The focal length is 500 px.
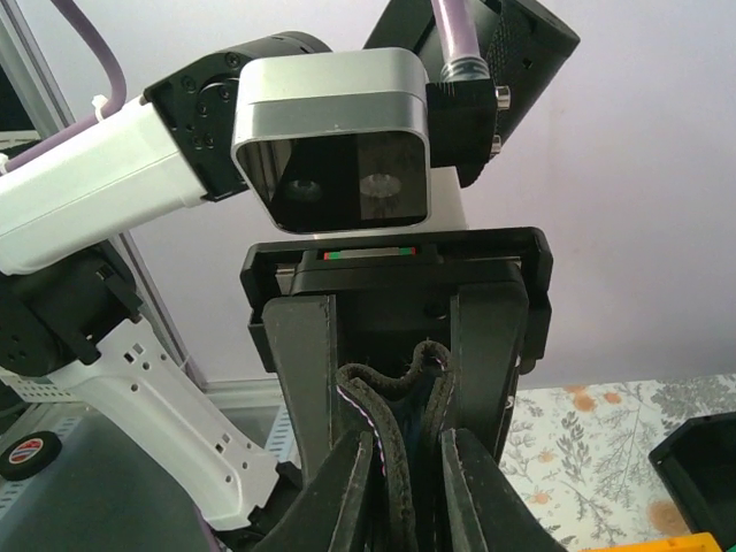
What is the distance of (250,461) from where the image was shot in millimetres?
434

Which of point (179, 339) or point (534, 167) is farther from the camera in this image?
point (179, 339)

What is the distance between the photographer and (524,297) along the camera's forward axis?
0.135 m

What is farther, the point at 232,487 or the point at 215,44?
the point at 215,44

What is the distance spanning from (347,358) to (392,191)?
0.057 meters

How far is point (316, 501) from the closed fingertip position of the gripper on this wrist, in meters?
0.035

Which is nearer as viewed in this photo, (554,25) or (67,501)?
(554,25)

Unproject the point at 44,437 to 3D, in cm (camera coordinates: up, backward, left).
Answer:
(-24.3, -77.2, 48.6)

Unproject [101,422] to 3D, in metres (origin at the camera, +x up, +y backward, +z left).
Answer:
(-0.231, -0.802, 0.417)

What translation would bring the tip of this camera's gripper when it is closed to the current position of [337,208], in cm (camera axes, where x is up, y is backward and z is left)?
(5.2, -3.1, 1.7)

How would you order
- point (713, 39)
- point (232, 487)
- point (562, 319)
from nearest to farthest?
point (232, 487), point (713, 39), point (562, 319)

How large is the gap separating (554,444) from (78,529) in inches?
23.86

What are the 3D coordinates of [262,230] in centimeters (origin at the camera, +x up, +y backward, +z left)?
(6.0, -66.3, 13.7)

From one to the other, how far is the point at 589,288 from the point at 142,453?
0.668 metres

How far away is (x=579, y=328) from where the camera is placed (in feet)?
2.205

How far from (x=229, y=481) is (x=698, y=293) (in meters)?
0.607

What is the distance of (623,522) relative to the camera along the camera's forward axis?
498 millimetres

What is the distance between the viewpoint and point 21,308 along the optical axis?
0.325m

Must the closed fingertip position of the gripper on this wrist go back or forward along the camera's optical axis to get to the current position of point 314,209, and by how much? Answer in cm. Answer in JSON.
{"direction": "forward", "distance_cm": 3.1}

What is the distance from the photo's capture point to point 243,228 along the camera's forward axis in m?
0.666

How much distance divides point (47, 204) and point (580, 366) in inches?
26.27

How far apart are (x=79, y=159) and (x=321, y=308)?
0.194 metres

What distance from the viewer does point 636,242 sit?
59.5 cm

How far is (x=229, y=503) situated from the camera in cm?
41.6

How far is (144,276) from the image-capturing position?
725mm

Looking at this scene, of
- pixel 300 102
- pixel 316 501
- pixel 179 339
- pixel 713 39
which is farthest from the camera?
pixel 179 339

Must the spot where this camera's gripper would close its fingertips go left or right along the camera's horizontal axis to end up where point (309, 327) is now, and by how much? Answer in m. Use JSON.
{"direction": "left", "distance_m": 0.025}
